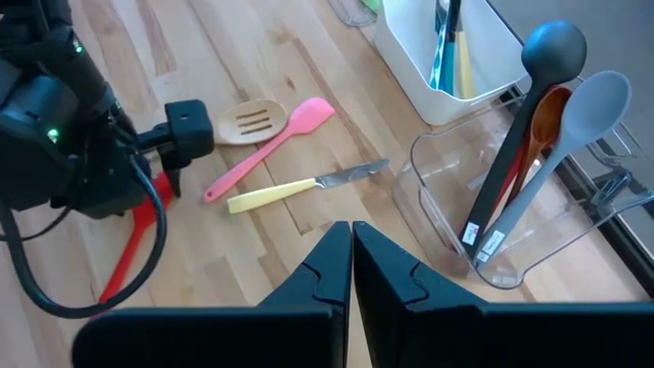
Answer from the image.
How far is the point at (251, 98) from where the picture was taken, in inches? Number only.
18
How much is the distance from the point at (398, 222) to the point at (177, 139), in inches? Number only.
11
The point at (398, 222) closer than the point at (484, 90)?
Yes
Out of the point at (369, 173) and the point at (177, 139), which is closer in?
point at (177, 139)
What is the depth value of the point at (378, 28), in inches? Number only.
19
